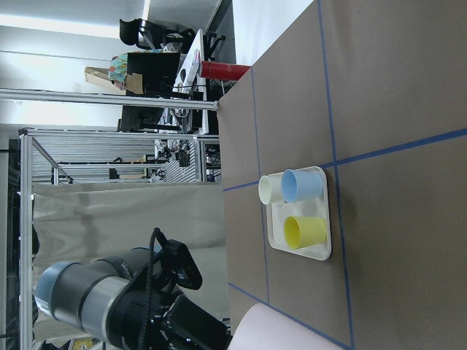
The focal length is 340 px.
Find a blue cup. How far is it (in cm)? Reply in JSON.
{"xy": [300, 185], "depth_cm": 73.4}
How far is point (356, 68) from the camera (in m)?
0.673
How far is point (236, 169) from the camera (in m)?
1.317
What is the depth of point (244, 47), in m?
1.470
